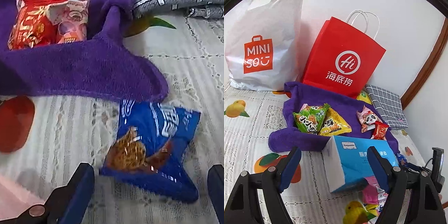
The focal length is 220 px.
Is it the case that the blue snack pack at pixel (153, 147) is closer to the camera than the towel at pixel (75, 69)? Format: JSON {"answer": true}
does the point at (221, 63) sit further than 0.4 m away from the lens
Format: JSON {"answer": false}
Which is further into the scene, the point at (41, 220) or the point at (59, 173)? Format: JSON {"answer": "point at (59, 173)"}
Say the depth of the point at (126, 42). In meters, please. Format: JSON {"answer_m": 0.20}
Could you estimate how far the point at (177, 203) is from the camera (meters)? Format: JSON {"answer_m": 0.11}
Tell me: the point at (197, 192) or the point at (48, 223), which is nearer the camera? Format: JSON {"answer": "point at (48, 223)"}
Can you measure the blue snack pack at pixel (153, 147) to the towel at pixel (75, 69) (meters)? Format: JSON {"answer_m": 0.08}
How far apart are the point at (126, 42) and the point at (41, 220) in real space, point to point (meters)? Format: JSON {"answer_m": 0.17}
